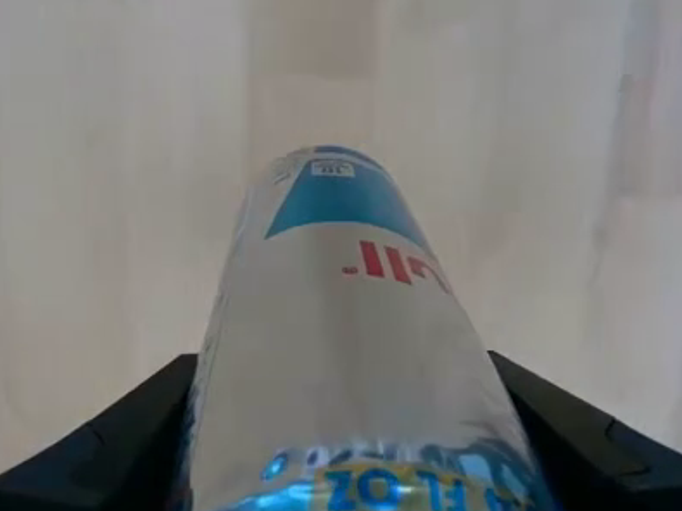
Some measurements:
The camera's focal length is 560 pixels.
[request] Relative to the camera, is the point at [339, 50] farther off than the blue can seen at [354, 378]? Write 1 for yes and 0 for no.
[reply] 1
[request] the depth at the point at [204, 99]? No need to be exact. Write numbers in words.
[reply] twenty centimetres
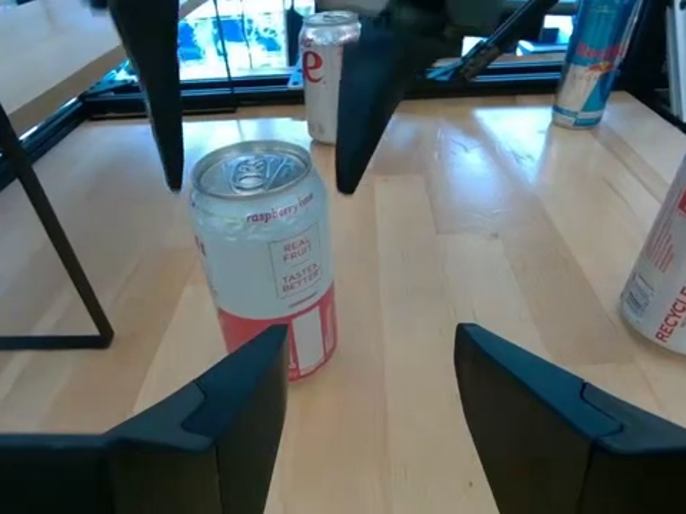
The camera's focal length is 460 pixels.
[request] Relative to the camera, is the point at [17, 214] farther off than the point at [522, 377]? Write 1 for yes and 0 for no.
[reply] 1
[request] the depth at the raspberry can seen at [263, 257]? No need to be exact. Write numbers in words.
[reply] twenty centimetres
